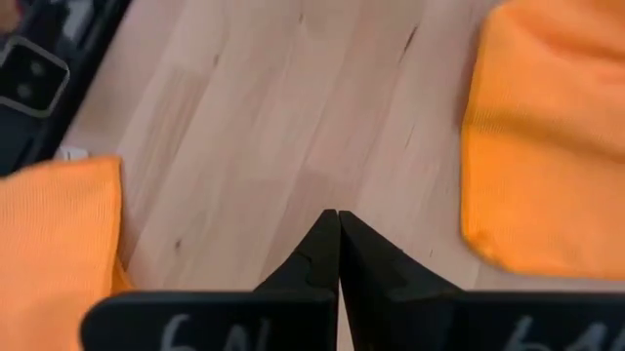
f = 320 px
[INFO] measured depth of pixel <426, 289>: 6.0 cm
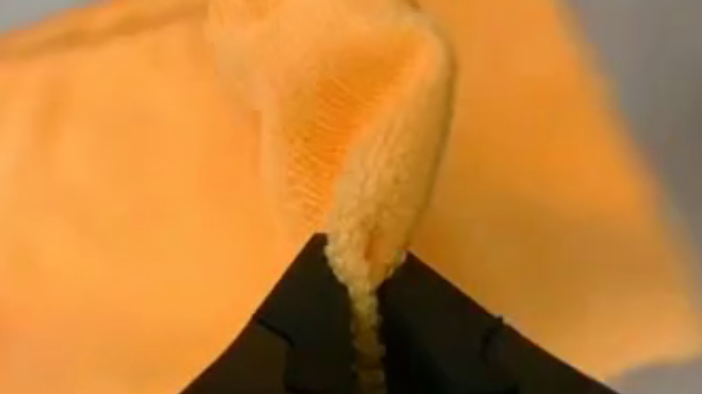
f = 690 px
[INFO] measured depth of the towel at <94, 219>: 22.6 cm
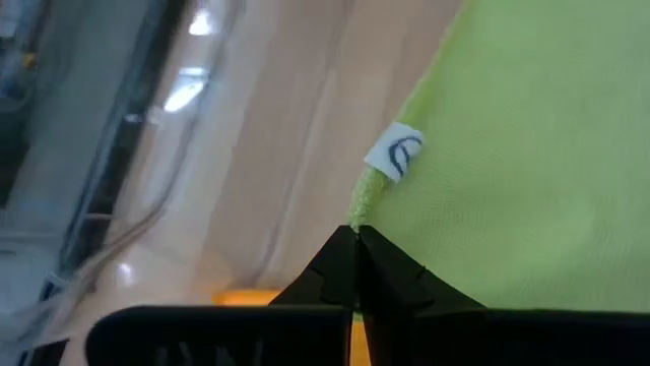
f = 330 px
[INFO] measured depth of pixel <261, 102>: 21.5 cm
